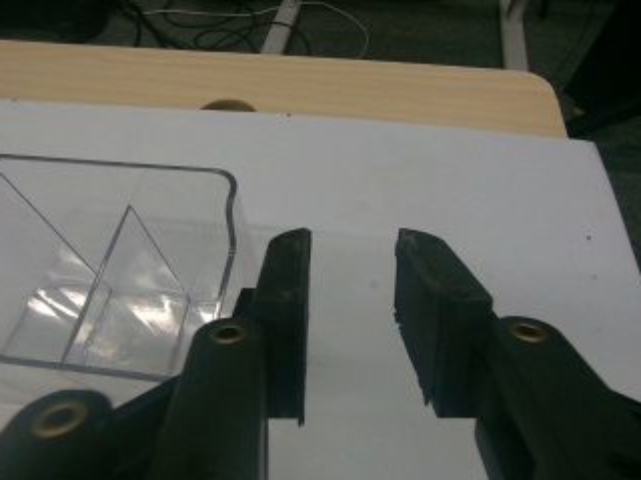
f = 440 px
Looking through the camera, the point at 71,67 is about 37.5 centimetres away.
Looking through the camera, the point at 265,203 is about 25.6 centimetres away.
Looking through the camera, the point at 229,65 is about 36.9 centimetres away.
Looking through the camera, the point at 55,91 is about 35.7 centimetres away.
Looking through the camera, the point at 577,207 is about 25.0 centimetres away.
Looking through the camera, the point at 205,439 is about 5.0 centimetres away.
